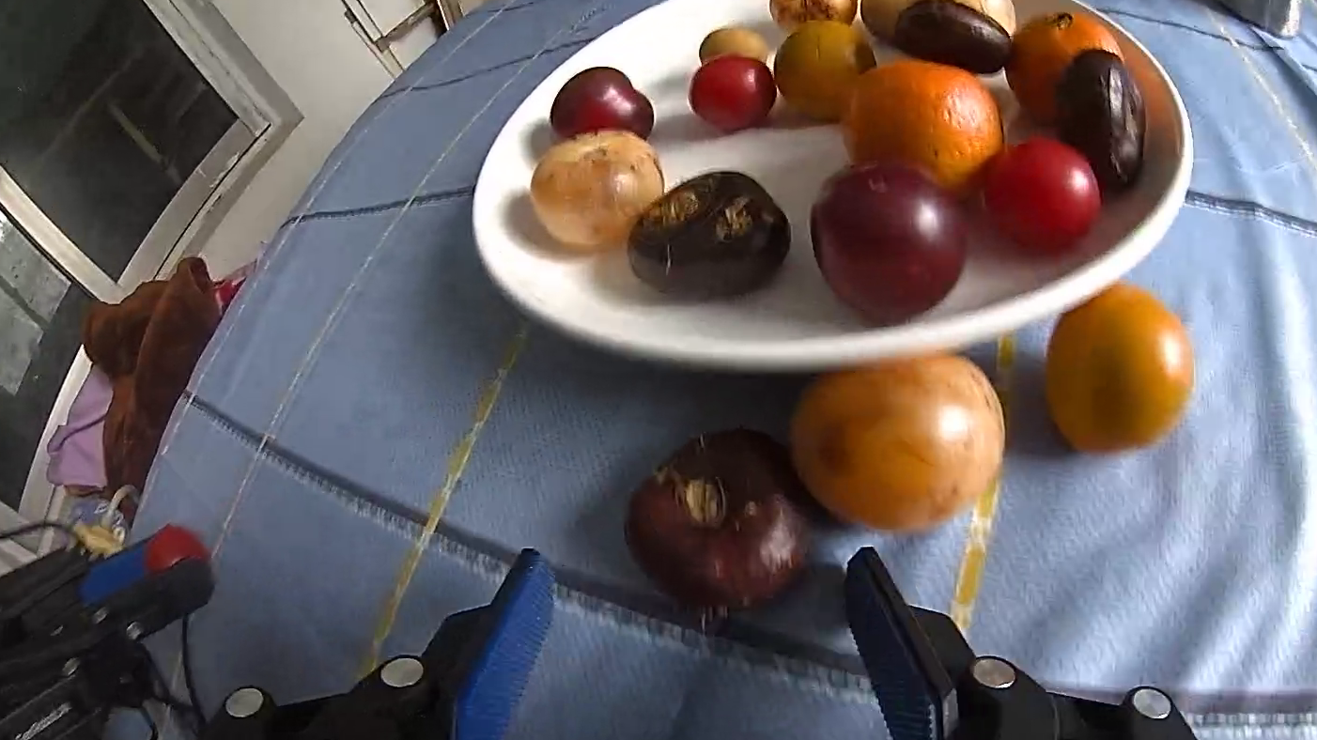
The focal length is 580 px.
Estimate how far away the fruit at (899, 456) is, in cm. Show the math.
Real size ≈ 3.2 cm
Endpoints: (887, 363), (910, 530)
Size in the image = sqrt((910 - 887)^2 + (530 - 363)^2) = 169 px
Distance from the camera = focal length * real size / size in the image = 580 * 3.2 / 169 = 11.0 cm
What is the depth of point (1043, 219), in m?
0.12
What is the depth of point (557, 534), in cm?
15.5
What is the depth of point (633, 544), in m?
0.13
